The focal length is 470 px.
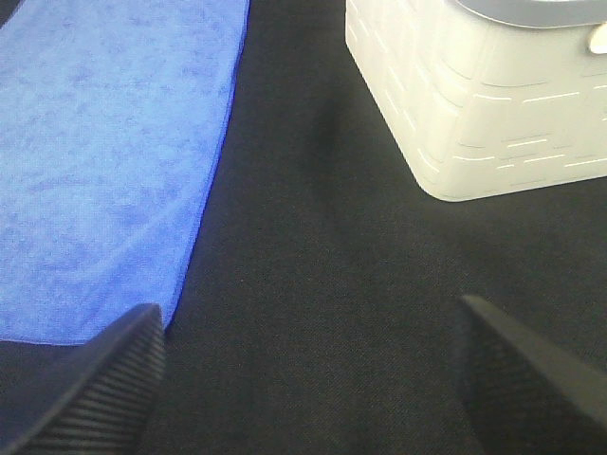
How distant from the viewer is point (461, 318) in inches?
4.46

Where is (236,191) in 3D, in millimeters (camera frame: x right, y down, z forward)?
(-62, -19, 435)

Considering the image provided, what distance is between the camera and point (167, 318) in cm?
36.2

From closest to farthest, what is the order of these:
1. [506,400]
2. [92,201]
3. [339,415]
[506,400] → [339,415] → [92,201]

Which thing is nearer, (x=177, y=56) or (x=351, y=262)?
(x=351, y=262)

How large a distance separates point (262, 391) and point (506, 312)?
0.640 feet

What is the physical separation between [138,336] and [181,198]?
13.36 inches

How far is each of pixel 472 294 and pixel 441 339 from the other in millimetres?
49

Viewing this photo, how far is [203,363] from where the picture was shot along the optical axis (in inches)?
13.41

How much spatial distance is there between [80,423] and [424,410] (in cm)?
29.2

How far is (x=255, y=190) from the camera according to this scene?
0.44m

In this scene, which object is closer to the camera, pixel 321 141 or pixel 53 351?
pixel 53 351

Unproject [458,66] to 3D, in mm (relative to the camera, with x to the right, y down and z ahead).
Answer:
(106, -99, 328)

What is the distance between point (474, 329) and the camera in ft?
0.35

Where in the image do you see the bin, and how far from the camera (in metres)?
[484, 105], 0.339 metres

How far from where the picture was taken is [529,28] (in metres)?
0.29

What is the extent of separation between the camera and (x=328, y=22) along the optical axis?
0.60m

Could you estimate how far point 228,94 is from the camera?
20.33 inches
